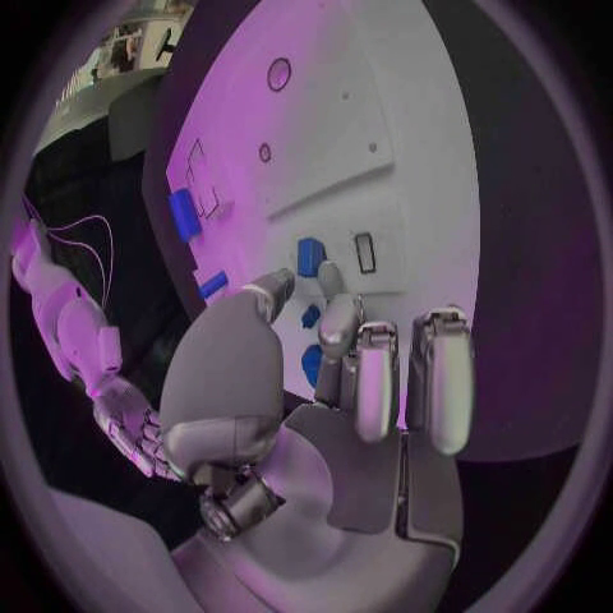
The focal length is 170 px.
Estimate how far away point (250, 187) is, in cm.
14.4
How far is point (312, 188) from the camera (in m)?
0.112
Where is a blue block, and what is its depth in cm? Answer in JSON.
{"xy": [181, 204], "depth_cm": 18.0}
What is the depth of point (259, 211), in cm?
15.2
